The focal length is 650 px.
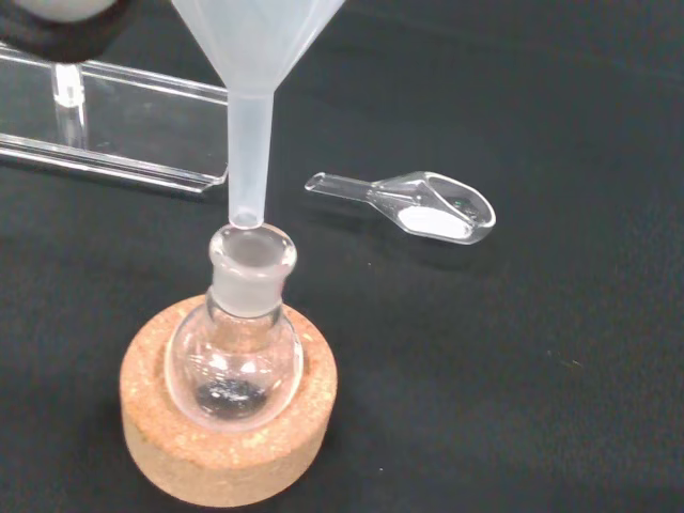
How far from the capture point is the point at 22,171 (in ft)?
1.115

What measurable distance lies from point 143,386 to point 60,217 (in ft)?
0.433

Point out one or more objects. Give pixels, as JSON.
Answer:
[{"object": "round tan cork ring stand", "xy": [224, 448]}, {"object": "small clear glass round-bottom flask", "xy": [235, 358]}, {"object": "small clear glass weighing scoop", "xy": [429, 208]}]

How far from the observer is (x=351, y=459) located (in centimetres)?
25.7

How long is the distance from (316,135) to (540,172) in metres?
0.149

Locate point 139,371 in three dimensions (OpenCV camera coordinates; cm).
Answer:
(-7.3, 4.0, 23.2)

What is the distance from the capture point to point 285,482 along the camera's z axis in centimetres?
23.9

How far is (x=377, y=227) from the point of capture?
36.2 centimetres

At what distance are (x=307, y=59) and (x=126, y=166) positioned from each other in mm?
186

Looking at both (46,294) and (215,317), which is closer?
(215,317)

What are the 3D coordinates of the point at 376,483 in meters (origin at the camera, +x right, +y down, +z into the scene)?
(0.012, 0.087, 0.251)

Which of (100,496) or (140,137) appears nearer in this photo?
(100,496)

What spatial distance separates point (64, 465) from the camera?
9.20 inches

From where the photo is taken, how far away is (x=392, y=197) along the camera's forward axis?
0.357 m

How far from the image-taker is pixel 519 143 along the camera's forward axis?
0.455 m

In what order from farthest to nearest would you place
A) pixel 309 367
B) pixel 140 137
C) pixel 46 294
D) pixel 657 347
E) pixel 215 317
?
pixel 140 137, pixel 657 347, pixel 46 294, pixel 309 367, pixel 215 317

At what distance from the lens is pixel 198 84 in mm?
424

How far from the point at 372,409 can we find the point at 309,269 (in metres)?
0.083
